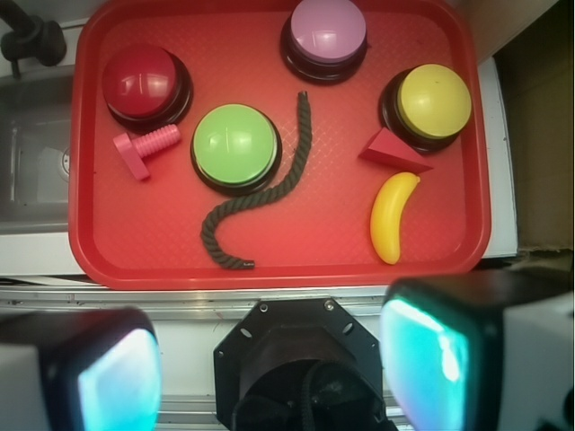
the red wedge block near [392, 152] depth from viewpoint (inches): 10.4
the pink button near [327, 32]–the small yellow banana-shaped toy near [393, 217] distance (inches): 7.0
the yellow button near [432, 101] distance from viewpoint (inches): 10.1
direct distance the red tray near [278, 260]–the red button near [142, 80] (inches): 8.1
spatial distance the point at [37, 241] to the yellow button near [432, 101] (inches): 15.8
distance between the pale green button near [235, 144] and the point at [420, 182] (inches): 7.3
the pink button near [327, 32] depth (from camera) (inches): 10.3
